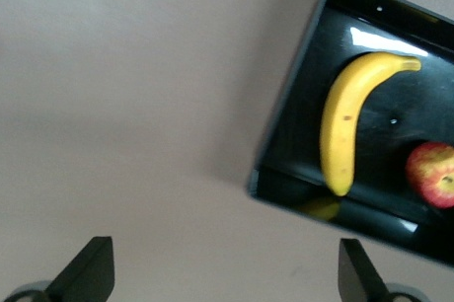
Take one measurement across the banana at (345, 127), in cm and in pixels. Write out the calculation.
Physical span ~ 15.8 cm
Edge pixels: (322, 169), (389, 53)
Span in the image = sqrt((389 - 322)**2 + (169 - 53)**2) = 134 px
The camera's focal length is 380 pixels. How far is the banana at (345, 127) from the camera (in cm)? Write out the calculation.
Depth = focal length * physical span / span in the image = 380 * 15.8 / 134 = 44.8 cm
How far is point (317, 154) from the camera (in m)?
0.493
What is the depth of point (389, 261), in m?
0.524
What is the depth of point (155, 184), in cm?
50.0
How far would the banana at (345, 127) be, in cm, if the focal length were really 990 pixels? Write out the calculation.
Depth = focal length * physical span / span in the image = 990 * 15.8 / 134 = 116.7 cm
